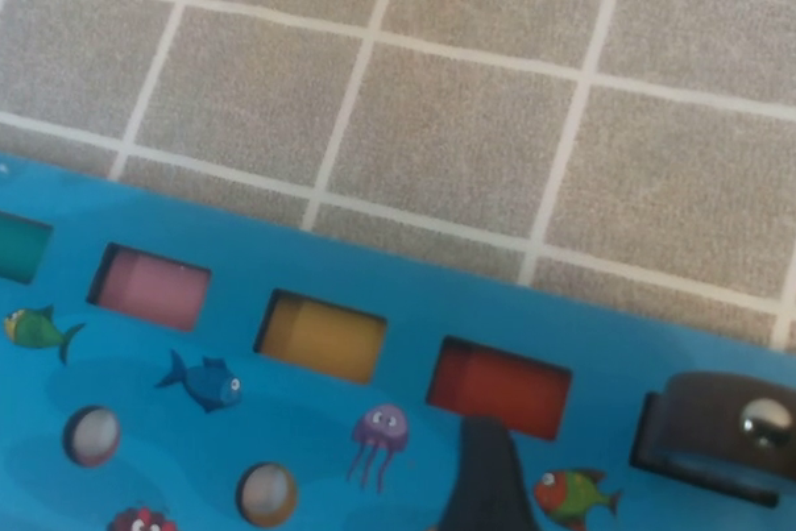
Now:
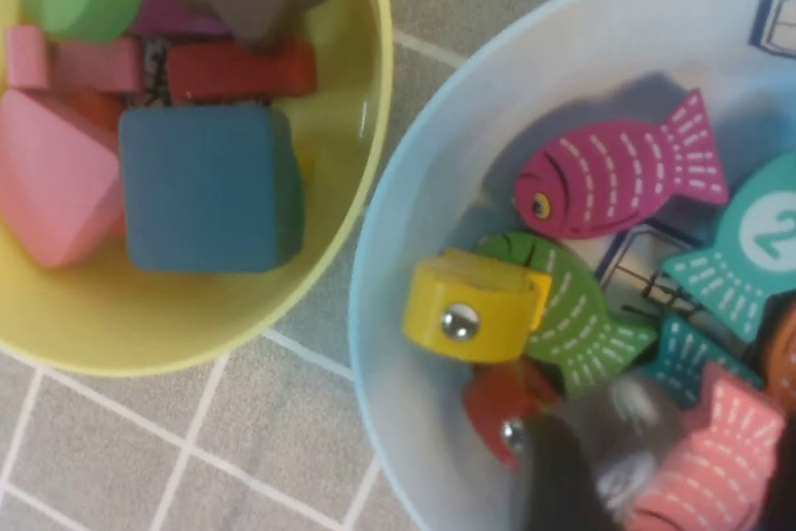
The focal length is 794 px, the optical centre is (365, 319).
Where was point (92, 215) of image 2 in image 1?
out of view
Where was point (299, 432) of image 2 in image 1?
out of view
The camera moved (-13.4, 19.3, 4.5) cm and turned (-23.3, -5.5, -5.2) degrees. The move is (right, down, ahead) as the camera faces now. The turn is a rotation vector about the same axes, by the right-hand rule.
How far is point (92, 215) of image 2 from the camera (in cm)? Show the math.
In image 1: out of view, so can't triangulate
Depth by eye: about 19.0 cm
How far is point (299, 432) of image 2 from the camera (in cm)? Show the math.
In image 1: out of view, so can't triangulate
Depth by eye: about 21.2 cm
